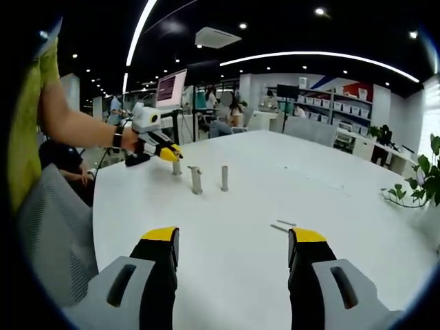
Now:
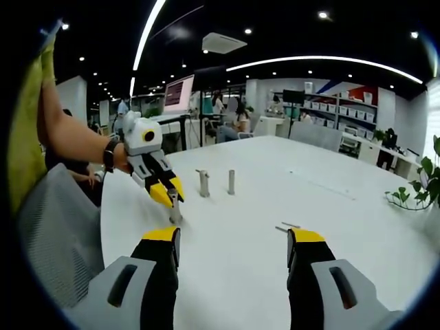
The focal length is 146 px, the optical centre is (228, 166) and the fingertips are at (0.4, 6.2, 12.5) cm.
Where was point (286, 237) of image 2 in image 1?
[287, 236]
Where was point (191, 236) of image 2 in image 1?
[185, 234]
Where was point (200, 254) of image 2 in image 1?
[195, 254]
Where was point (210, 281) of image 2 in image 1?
[206, 282]
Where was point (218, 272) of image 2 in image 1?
[214, 273]
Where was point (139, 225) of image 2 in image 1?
[132, 224]
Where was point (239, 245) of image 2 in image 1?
[234, 244]
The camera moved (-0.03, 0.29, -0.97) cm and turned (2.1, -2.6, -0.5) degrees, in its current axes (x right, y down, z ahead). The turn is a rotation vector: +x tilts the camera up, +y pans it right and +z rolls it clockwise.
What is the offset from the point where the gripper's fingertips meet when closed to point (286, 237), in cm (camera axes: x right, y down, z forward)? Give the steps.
Same point in image 1: (287, 236)
Lens distortion: too large to triangulate
Estimated depth ≈ 22.8 cm
Right of the camera ≈ 10.6 cm
Down from the camera ≈ 12.9 cm
From the fingertips = (right, down, depth) - fingertips = (10.6, 12.9, 22.8) - (0.4, 6.2, 12.5) = (10.2, 6.7, 10.3) cm
Between the fingers? no
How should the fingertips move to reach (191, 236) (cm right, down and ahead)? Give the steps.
Same point in image 1: (185, 234)
Lens distortion: too large to triangulate
Estimated depth ≈ 23.3 cm
Right of the camera ≈ -6.6 cm
Down from the camera ≈ 12.4 cm
From the fingertips = (right, down, depth) - fingertips = (-6.6, 12.4, 23.3) - (0.4, 6.2, 12.5) = (-7.0, 6.2, 10.8) cm
Between the fingers? no
